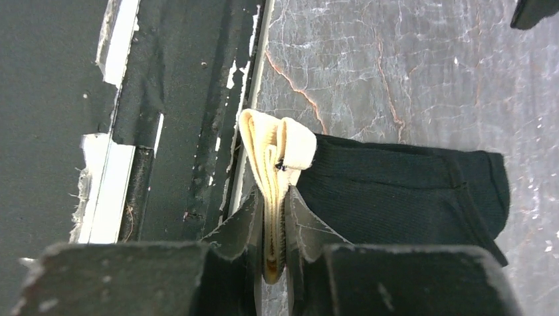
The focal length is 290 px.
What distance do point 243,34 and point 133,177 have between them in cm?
9.5

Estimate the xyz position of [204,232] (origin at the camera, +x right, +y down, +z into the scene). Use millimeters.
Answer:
(-39, 39, 150)

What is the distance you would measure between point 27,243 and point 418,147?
230mm

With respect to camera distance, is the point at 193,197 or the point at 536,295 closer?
the point at 193,197

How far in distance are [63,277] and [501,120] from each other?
1.051ft

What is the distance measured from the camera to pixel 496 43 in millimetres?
253

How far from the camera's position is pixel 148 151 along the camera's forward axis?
0.139m

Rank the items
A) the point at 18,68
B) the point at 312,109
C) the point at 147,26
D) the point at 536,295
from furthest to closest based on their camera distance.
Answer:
the point at 536,295
the point at 312,109
the point at 147,26
the point at 18,68

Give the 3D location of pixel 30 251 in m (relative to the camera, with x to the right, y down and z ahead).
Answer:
(-0.104, 0.039, 0.118)

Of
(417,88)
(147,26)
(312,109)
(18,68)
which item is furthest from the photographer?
(417,88)

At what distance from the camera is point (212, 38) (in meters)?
0.151

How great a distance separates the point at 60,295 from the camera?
0.031 metres

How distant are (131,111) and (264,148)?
67 millimetres

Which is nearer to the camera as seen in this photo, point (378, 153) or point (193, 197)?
point (193, 197)

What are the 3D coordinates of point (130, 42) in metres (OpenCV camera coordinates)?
(-0.070, -0.054, 0.134)

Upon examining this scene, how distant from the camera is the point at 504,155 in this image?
0.259 m

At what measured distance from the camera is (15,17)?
0.380 feet

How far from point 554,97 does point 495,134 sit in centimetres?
10.4

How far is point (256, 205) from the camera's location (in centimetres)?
11.2

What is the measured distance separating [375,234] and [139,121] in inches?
6.11

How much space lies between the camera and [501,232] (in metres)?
0.257

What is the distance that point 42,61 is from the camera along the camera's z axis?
0.392 ft

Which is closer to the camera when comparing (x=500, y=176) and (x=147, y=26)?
(x=147, y=26)
